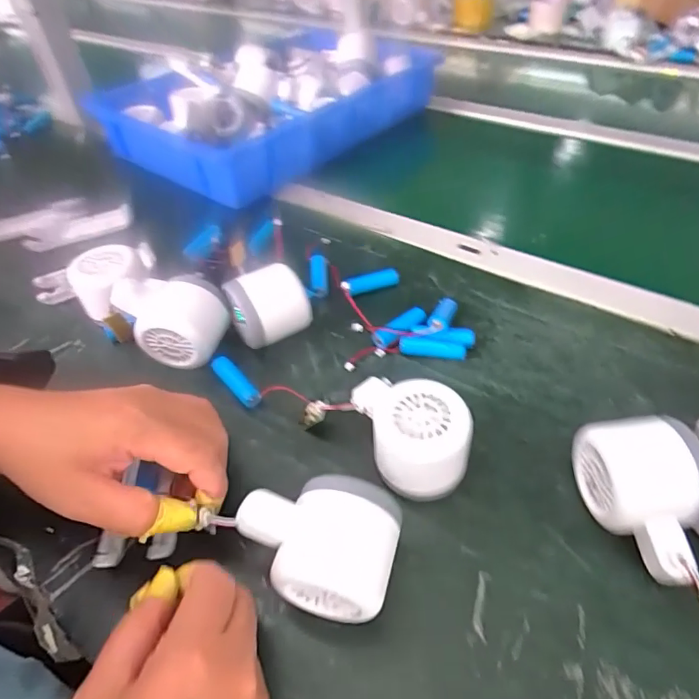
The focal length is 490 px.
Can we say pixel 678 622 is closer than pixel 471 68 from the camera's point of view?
Yes

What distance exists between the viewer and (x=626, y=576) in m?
0.269

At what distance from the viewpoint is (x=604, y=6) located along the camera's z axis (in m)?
0.889

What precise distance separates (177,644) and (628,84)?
3.642 ft

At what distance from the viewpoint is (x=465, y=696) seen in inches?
9.49

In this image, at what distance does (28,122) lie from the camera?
2.544 ft

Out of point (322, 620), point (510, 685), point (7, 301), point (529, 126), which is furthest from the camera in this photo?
point (529, 126)

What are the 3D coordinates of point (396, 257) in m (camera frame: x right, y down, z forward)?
(0.048, -0.093, 0.486)

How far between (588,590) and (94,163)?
0.790 meters

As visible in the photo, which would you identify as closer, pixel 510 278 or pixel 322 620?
pixel 322 620

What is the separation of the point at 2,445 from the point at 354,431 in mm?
200

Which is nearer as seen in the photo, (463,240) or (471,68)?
(463,240)

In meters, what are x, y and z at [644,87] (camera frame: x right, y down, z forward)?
(0.566, -0.502, 0.880)

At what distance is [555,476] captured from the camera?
315 millimetres

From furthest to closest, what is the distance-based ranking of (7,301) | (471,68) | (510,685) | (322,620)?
1. (471,68)
2. (7,301)
3. (322,620)
4. (510,685)

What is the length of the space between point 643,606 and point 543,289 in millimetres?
264

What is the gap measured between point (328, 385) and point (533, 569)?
7.38 inches

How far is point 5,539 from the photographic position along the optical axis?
314 mm

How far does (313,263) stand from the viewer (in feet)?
1.557

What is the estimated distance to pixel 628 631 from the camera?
9.87 inches

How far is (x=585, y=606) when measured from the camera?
262mm

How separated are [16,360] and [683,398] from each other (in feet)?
1.536

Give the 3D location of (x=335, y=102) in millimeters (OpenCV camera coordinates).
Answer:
(-16, -311, 600)
